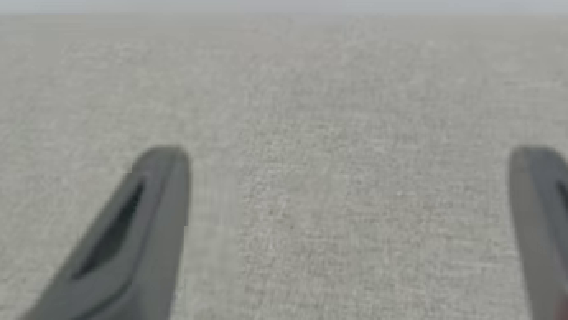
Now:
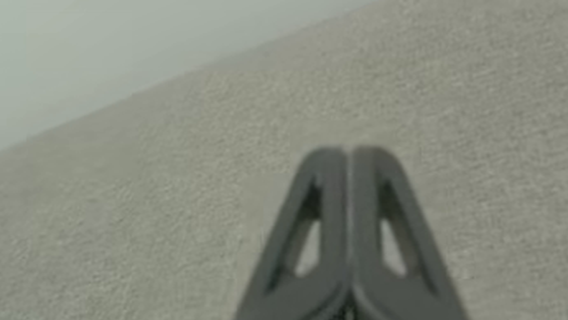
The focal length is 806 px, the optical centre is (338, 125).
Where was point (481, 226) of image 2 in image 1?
[359, 317]
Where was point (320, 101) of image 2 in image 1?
[237, 110]
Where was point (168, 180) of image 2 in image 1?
[54, 136]
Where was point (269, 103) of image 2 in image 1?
[185, 89]
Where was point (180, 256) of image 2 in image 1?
[42, 229]
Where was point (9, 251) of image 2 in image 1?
out of view
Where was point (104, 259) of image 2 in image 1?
out of view
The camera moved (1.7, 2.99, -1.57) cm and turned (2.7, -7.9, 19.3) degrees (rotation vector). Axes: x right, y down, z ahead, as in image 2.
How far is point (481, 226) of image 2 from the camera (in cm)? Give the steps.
In image 1: (359, 317)
Lens distortion: small
Without the rotation = (359, 317) rotated by (-2.7, 7.9, -19.3) degrees = (541, 324)
Disparity in y = 324 - 226 = 98 px
Pixels from centre = 324 - 125 = 199 px
Depth = (focal length * move down - pixels from centre * move ahead) / disparity = (806 * 2.99 - 199 * (-1.57)) / 98 = (2409.94 - (-312.43)) / 98 = 2722.37 / 98 = 27.8 cm
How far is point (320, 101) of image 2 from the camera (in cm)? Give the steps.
In image 1: (237, 110)
Lens distortion: small
Without the rotation = (237, 110) rotated by (-2.7, 7.9, -19.3) degrees = (354, 163)
Disparity in y = 163 - 101 = 62 px
Pixels from centre = 163 - 125 = 38 px
Depth = (focal length * move down - pixels from centre * move ahead) / disparity = (806 * 2.99 - 38 * (-1.57)) / 62 = (2409.94 - (-59.66)) / 62 = 2469.6 / 62 = 39.8 cm
